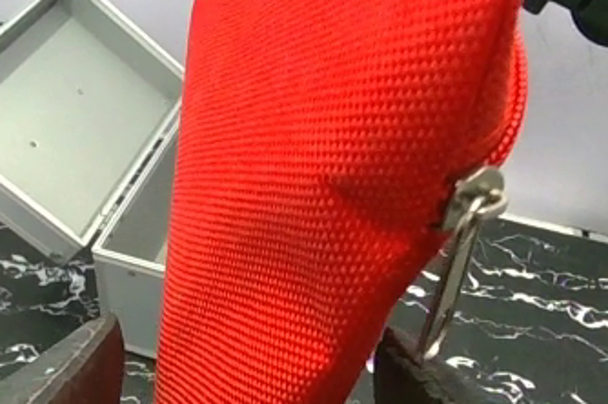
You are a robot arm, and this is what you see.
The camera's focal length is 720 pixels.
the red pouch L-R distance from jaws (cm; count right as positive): 1.0
